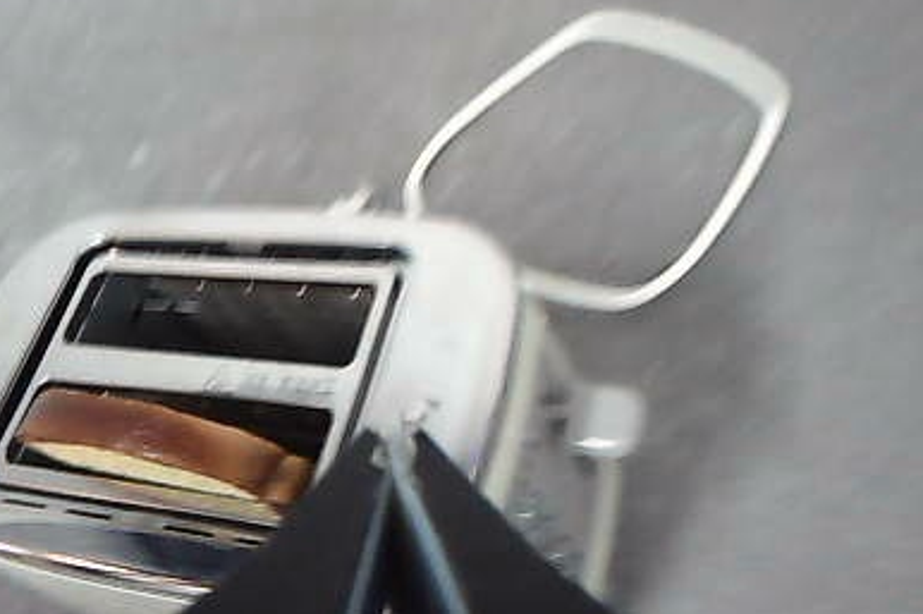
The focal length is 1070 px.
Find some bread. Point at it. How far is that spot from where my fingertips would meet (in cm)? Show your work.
Where the fingertips would meet: pixel (409, 450), depth ≈ 13.4 cm
Bread: pixel (87, 431), depth ≈ 37.0 cm
Forward = object depth - fingertip depth = 37.0 - 13.4 = 23.6 cm
Right of the fingertips ≈ -11.1 cm
Down from the fingertips ≈ 3.9 cm
Straight-line distance = sqrt(forward^2 + right^2 + down^2) = sqrt(23.6^2 + (-11.1)^2 + 3.9^2) = 26.4 cm
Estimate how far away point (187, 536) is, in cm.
36.3
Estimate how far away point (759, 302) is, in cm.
53.7
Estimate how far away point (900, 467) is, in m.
0.468
